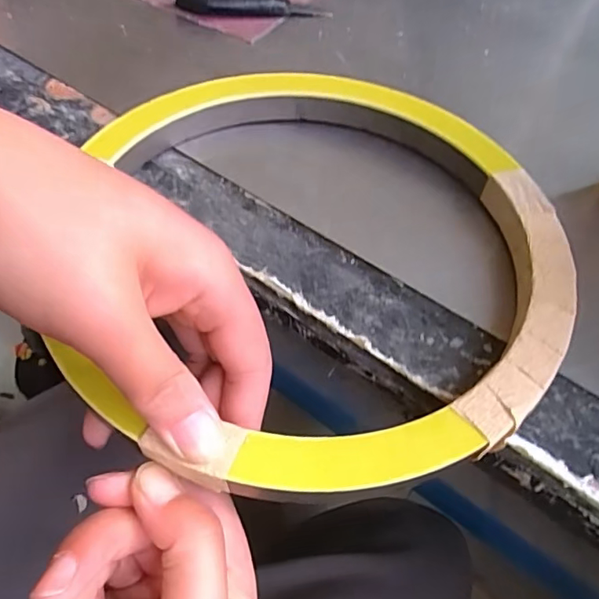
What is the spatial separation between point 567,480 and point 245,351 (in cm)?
12.6

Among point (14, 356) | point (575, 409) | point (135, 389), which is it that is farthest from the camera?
point (14, 356)

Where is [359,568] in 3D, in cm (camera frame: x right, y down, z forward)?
(4.2, 19.0, 35.7)

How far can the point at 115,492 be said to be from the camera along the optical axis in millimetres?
166

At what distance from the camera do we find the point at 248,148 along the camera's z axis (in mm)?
302

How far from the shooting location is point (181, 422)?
16.2 centimetres

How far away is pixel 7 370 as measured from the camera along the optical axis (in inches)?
36.95

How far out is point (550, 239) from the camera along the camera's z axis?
0.233 m

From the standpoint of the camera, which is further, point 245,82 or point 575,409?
point 245,82

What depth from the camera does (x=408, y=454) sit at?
171 mm

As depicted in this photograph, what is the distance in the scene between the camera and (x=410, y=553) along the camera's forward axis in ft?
1.198

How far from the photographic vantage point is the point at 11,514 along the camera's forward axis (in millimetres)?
356

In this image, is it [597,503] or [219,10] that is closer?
[597,503]

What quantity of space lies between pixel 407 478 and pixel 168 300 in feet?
0.313

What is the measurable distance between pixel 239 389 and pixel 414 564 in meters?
0.255

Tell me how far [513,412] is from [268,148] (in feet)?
0.642

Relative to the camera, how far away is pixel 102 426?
0.188 meters

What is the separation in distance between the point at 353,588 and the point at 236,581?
0.200 meters

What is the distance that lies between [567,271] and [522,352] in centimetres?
4.9

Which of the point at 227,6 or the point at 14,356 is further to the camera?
the point at 14,356

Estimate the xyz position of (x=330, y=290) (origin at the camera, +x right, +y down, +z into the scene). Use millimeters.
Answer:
(14, -3, 232)

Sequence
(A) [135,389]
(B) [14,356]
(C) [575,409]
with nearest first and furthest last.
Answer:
1. (A) [135,389]
2. (C) [575,409]
3. (B) [14,356]

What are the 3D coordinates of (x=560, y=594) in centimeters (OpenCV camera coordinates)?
(18.6, 21.1, 36.3)
